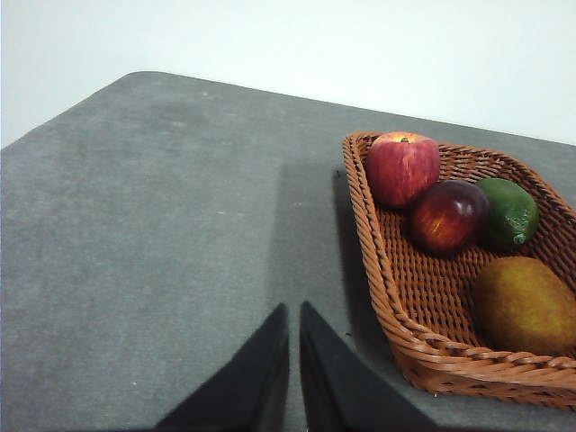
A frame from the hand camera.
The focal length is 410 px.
To align with the gripper, the yellow-brown fruit at pixel x=525, y=303 must be shifted in the image frame to the left.
The yellow-brown fruit at pixel x=525, y=303 lies, in relation to the wicker basket at pixel x=388, y=269, on the right side of it in the image.
the on-screen vertical direction for getting the yellow-brown fruit at pixel x=525, y=303 to the dark red fruit at pixel x=448, y=214 is up
To bring the dark red fruit at pixel x=448, y=214 to the horizontal middle of the image, push it to the left.
